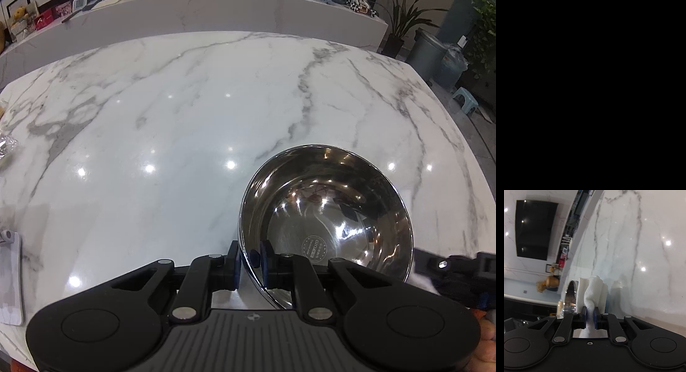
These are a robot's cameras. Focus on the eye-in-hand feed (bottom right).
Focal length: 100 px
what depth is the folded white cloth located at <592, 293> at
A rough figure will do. Estimated at 13 centimetres.
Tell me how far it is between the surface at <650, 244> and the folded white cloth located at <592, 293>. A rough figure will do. That's roughly 10 centimetres.
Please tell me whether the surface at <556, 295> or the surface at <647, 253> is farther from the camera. Looks like the surface at <556, 295>.
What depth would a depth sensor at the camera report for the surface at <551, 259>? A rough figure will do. Depth: 200 centimetres.
